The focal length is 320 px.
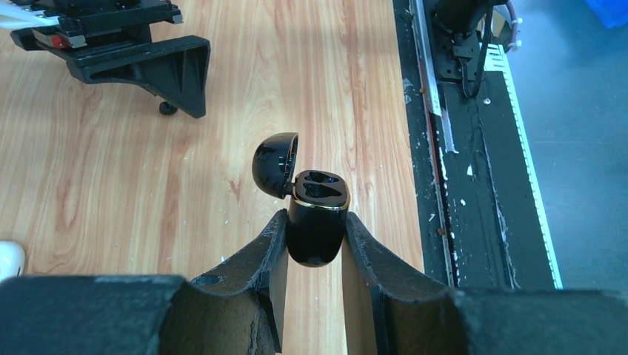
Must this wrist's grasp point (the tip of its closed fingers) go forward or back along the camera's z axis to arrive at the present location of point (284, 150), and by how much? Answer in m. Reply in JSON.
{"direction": "back", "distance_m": 0.032}

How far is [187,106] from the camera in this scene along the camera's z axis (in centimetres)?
29.5

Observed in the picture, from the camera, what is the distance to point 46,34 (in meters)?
0.208

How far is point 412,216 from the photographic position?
0.362 metres

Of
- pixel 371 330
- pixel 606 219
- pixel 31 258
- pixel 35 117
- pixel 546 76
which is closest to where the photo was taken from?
pixel 371 330

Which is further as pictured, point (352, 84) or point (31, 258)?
point (352, 84)

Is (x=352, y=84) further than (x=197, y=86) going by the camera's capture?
Yes

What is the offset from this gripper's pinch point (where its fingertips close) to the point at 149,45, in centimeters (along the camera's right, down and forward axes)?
(-12.3, -11.6, 8.3)

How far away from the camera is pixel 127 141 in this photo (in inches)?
13.20

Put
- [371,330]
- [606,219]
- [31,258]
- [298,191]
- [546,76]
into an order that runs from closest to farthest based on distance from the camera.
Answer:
[371,330]
[298,191]
[31,258]
[606,219]
[546,76]

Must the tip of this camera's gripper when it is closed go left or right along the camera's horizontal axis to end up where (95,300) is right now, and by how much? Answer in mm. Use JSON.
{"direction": "left", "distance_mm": 22}

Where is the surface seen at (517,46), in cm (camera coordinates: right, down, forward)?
(28.9, -19.7, 46.4)

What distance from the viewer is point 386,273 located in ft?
0.273

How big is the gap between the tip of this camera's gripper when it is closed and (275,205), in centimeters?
19.7

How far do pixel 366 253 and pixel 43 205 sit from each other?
1.138 ft

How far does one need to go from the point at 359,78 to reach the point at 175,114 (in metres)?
0.225

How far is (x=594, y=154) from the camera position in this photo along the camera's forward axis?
432 mm

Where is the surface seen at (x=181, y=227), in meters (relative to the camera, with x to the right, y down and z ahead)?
(-0.138, 0.047, 0.318)

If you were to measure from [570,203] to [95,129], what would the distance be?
1.849 ft

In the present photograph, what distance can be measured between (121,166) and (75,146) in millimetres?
51

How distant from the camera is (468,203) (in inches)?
14.96

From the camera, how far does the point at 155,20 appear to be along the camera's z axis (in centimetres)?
24.3

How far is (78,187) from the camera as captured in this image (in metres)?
0.313

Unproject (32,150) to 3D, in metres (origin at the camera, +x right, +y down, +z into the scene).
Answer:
(-0.288, -0.030, 0.317)

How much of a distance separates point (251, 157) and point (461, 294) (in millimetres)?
331

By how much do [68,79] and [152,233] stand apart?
19.9 cm
